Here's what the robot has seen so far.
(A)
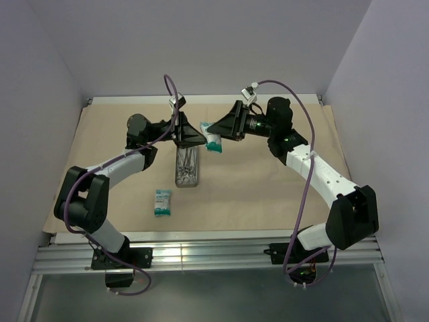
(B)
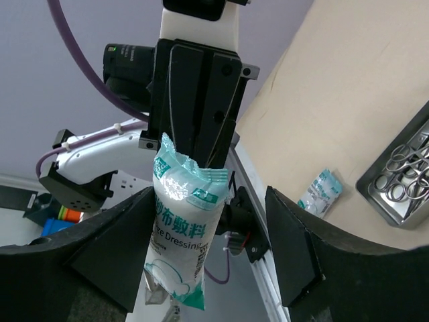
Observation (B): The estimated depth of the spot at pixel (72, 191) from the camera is 41.0cm.
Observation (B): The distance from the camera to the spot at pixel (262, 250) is 56.8cm.
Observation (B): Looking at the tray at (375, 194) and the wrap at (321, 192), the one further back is the wrap.
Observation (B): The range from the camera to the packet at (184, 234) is 13.0cm.
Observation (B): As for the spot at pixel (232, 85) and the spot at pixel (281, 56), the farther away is the spot at pixel (281, 56).
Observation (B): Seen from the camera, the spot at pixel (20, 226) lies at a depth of 169.1cm.
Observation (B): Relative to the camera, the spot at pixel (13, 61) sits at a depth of 64.7cm.
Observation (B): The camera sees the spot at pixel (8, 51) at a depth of 63.3cm.
